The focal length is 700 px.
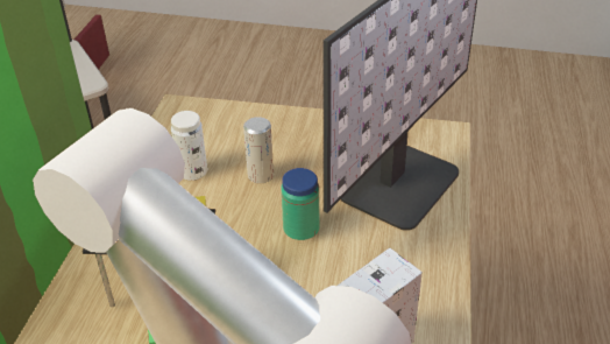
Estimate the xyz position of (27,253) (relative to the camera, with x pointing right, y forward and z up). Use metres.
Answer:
(-0.616, 1.574, -0.180)

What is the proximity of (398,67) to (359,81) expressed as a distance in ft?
0.436

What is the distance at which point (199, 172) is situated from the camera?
141.9 centimetres

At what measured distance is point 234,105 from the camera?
163.0 centimetres

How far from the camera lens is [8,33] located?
4.571 feet

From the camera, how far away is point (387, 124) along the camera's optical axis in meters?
1.231

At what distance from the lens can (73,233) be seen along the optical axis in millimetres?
760

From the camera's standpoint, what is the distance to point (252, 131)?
133.5 centimetres

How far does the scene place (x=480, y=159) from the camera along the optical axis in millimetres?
2850

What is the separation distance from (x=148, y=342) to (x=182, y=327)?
34.3 centimetres

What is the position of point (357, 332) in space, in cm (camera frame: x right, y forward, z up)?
(4.8, 64.7, -14.5)

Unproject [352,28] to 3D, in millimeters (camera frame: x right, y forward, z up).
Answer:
(68, 996, 205)

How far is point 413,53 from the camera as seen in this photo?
3.973 ft

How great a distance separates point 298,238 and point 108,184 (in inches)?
24.47

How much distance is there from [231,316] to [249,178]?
0.763m

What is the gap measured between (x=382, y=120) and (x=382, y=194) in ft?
0.704

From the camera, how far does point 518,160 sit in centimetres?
284.1
